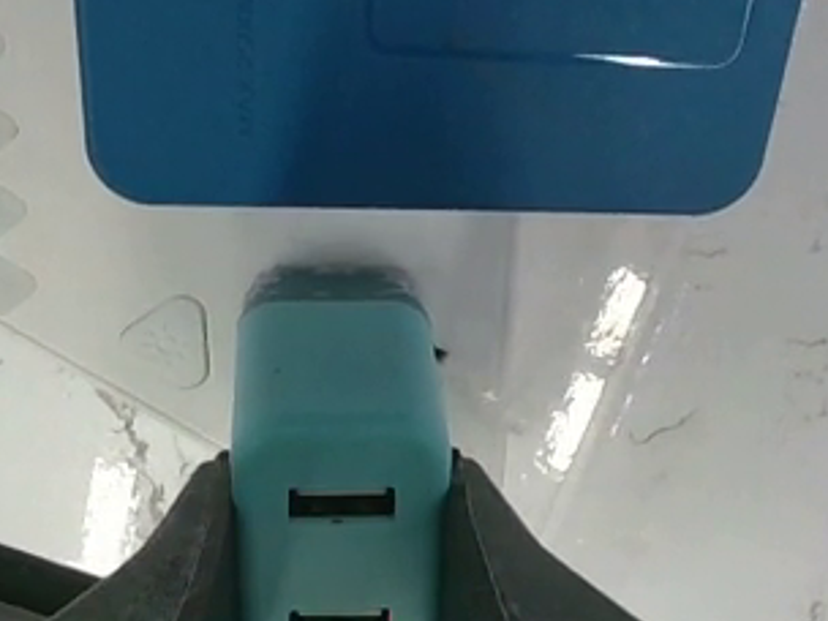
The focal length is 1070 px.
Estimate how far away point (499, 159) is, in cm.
12.3
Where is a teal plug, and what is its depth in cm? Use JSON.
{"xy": [339, 415], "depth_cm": 12.4}
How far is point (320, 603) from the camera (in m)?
0.129
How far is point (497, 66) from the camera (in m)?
0.118
